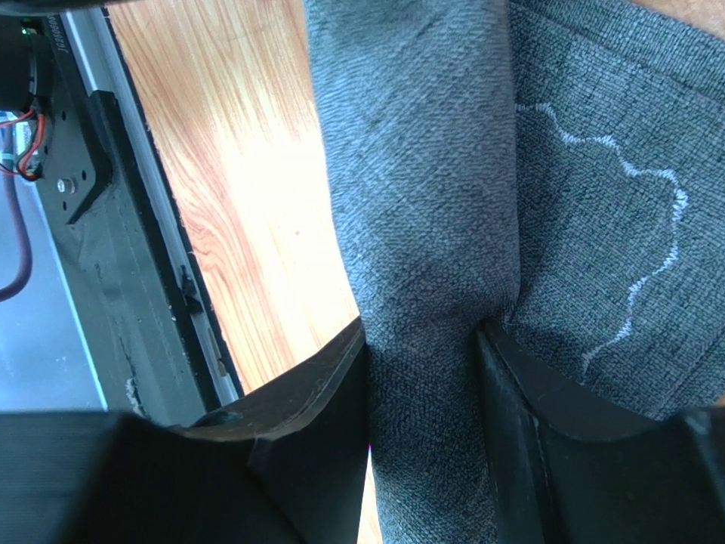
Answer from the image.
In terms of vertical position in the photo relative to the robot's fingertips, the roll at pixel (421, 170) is further up.
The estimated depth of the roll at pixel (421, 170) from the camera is 115 millimetres.
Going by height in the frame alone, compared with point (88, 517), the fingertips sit higher.
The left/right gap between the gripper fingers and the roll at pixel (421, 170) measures 2 millimetres to the left.
